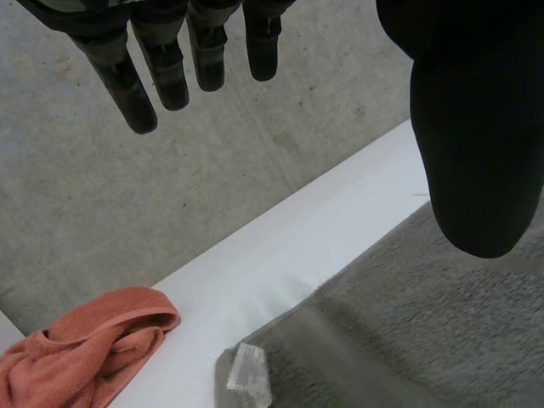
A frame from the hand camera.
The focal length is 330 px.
How far into the scene is point column 297, row 21, counting from the camera (inches)? Digits only.
=> 26.1
What distance is point column 76, row 151 from the camera at (inches)? Digits only.
=> 23.0
Do you think point column 189, row 188 or point column 219, row 388 is closer to the camera?
=> point column 219, row 388
Estimate the camera's range to point column 318, row 174. (Unit: inches) Digits only.
=> 28.2
